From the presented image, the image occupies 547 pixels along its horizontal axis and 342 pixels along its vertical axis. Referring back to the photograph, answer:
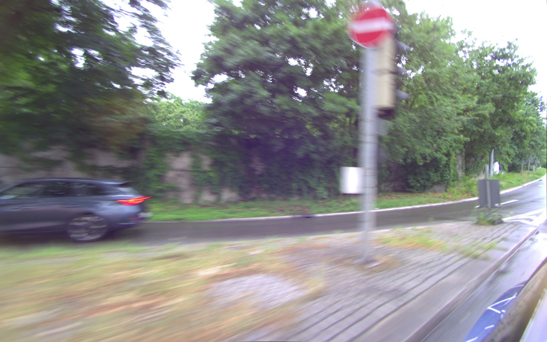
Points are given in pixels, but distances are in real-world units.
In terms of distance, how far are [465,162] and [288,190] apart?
2050 centimetres

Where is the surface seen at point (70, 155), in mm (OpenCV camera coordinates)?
(-9242, -542, 13083)

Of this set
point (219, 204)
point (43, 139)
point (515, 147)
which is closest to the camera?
point (219, 204)

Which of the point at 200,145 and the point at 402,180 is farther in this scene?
the point at 402,180

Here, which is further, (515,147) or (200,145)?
(515,147)

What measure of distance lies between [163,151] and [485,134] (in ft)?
68.6

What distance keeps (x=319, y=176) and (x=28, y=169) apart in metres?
12.7

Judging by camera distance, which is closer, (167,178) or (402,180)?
(167,178)

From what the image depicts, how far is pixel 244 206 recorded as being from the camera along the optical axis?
37.8ft

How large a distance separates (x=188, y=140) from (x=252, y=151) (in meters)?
3.48

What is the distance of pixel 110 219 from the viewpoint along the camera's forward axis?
6.53 meters

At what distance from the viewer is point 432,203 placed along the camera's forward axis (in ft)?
46.0

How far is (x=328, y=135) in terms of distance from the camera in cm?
1247

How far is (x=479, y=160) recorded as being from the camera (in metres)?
28.7

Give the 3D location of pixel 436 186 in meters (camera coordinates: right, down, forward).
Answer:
(10.77, 1.16, 18.23)

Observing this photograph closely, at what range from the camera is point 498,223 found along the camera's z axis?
23.8 ft

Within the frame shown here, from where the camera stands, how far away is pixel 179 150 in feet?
38.1

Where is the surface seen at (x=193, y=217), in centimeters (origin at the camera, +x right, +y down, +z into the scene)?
(-265, 166, 981)

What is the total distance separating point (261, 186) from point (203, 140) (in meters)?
3.54

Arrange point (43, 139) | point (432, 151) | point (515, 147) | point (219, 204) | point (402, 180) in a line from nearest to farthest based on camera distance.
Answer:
point (219, 204) < point (43, 139) < point (432, 151) < point (402, 180) < point (515, 147)

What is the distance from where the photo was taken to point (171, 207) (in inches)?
430

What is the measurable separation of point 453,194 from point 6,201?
1967 cm

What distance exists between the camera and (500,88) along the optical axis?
1763 cm
